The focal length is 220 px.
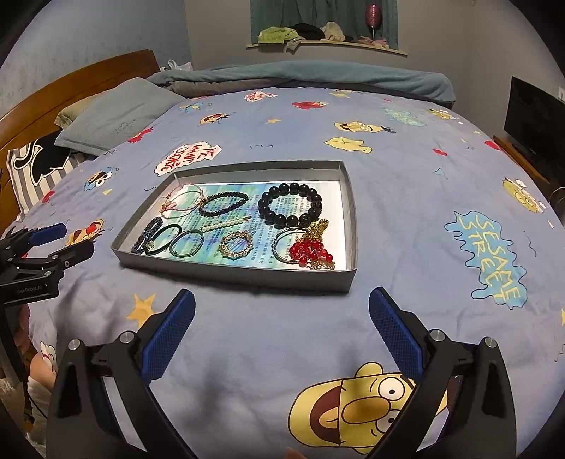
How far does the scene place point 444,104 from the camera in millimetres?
748

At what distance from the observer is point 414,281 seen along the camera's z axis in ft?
0.60

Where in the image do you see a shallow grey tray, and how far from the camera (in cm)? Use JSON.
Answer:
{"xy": [244, 274], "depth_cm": 18.8}

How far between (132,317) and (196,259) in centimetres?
10.7

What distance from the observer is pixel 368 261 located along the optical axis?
209mm

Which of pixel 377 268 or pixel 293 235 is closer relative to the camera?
pixel 377 268

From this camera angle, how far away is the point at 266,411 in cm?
12.8

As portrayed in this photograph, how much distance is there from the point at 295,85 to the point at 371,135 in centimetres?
76.1

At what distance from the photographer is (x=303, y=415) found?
0.12 m

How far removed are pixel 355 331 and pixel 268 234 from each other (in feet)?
0.48

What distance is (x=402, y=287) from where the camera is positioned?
0.18 m

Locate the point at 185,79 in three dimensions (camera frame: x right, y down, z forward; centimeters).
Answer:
(-57.5, -92.7, 99.6)

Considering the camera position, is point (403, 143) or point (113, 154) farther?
point (113, 154)

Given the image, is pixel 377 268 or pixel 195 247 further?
pixel 195 247

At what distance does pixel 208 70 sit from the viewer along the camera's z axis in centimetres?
100.3

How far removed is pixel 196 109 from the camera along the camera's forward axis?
78.5cm

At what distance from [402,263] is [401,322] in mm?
146

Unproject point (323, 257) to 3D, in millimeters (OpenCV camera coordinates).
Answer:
(44, 27, 217)
